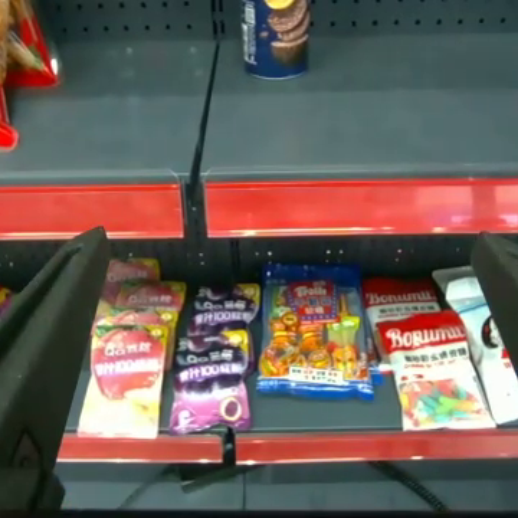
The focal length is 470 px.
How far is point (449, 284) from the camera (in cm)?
72.6
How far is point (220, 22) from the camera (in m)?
0.54
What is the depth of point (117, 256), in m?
0.80
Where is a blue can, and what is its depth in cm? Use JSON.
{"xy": [266, 58], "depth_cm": 45.3}
